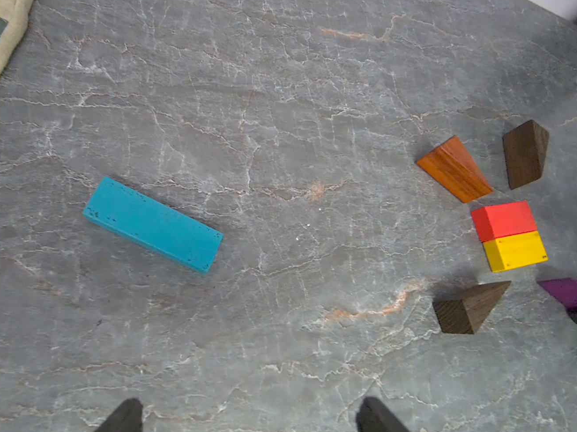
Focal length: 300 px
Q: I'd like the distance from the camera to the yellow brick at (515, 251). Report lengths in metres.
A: Approximately 0.281 metres.
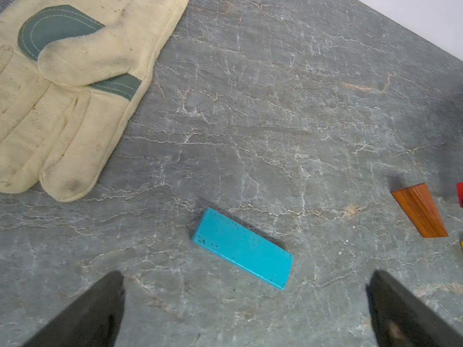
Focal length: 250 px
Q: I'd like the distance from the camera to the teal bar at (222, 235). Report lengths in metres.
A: Approximately 0.215 metres.
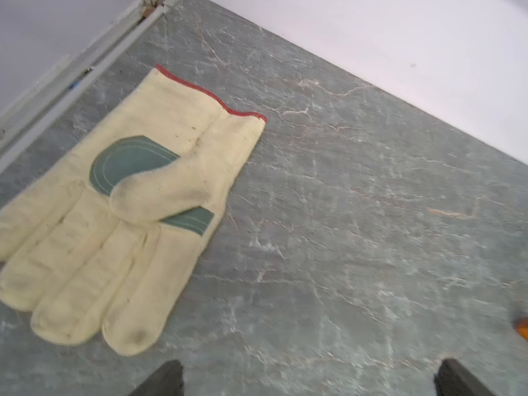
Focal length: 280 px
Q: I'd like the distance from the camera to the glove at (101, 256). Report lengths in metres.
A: Approximately 0.209 metres.
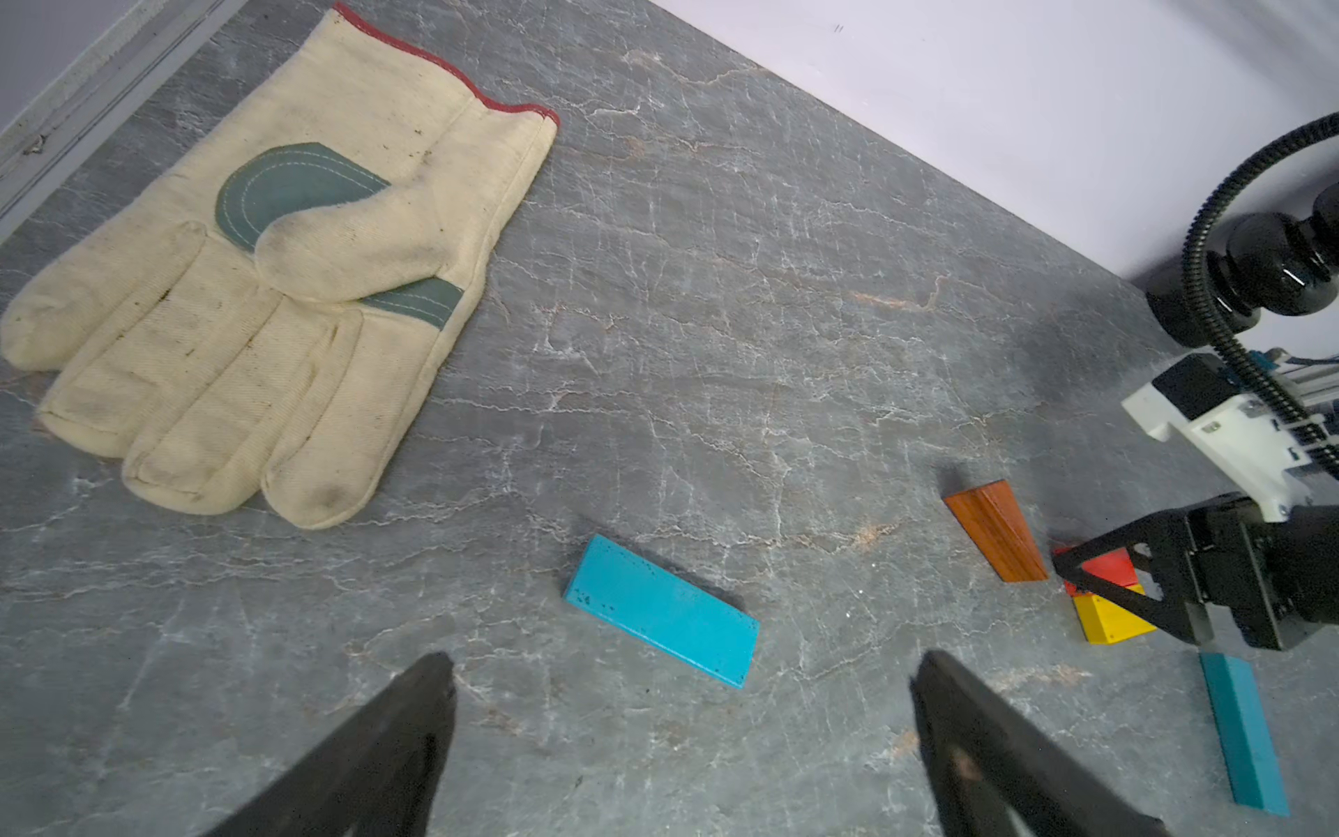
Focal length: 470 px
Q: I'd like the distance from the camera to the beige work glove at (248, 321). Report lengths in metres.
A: Approximately 0.195 metres.
